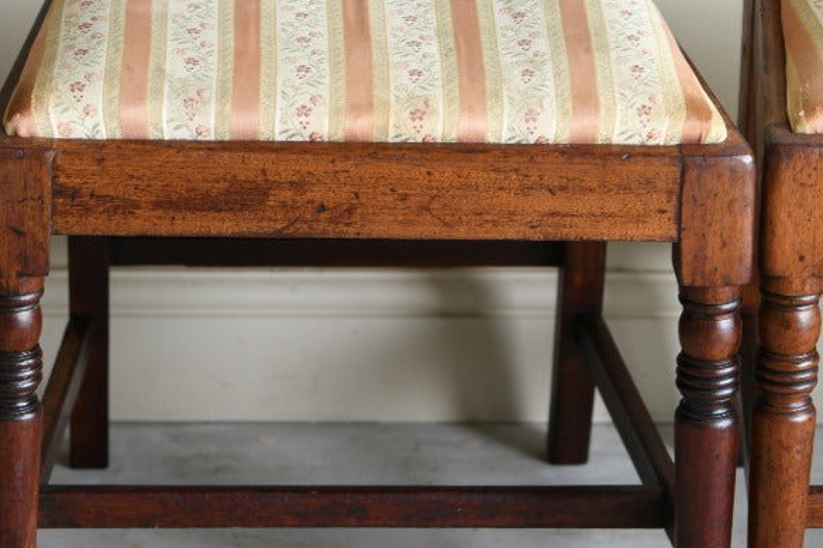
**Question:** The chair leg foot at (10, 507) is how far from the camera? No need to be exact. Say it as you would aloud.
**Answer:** One hundred seventy-seven centimetres.

